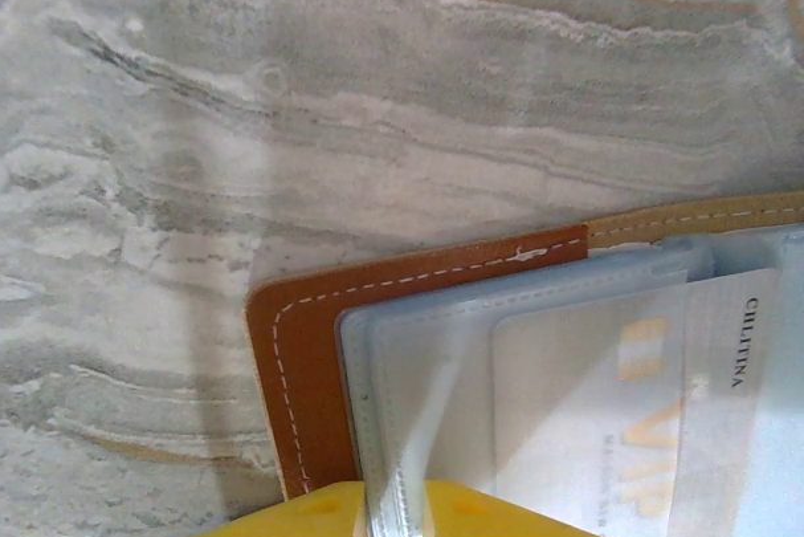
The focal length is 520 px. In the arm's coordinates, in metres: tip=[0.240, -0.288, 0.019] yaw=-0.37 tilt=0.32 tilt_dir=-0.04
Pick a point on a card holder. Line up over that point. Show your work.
Card holder: pixel (303, 379)
Going straight down, the gripper lands at: (393, 509)
Gap right in the image ≈ -0.014 m
Gap up in the image ≈ 0.027 m
Image right, in the arm's axes = (cos(yaw), sin(yaw)) = (cos(-0.37), sin(-0.37)) = (0.932, -0.362)
Image up, in the arm's axes = (-sin(yaw), cos(yaw)) = (0.362, 0.932)
Move = gap right * image right + gap up * image up = -0.014 * (0.932, -0.362) + 0.027 * (0.362, 0.932) = (-0.003, 0.030) m
Target = tip + move = (0.240, -0.288) + (-0.003, 0.030) = (0.237, -0.258) m
Length of the move = sqrt((-0.003)^2 + 0.030^2) = 0.030 m
Already lined up (within 0.02 m)? 0.030 >= 0.02, so no
